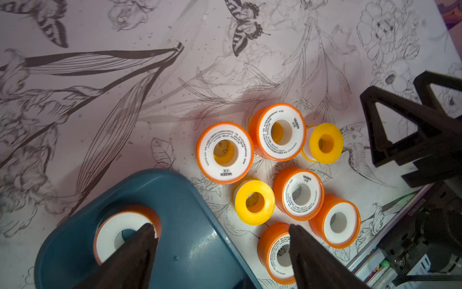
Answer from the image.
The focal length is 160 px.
[request] With the gripper not moving, is it right or left that the orange sealing tape spool at pixel (297, 186) must go in the image to align with it?
[reply] Left
[request] Which way across the photo must the orange sealing tape spool at pixel (297, 186) be dragged so that it reaches the labelled spool at pixel (225, 147)? Answer right or left.
[reply] Left
[request] Is the gripper currently left of the orange white-faced spool at pixel (284, 122)? True or false?
[reply] True
[request] Would the fingertips overshoot the level of the labelled spool at pixel (225, 147) were the gripper moved 7.3 inches forward along its axis? True or false?
[reply] True
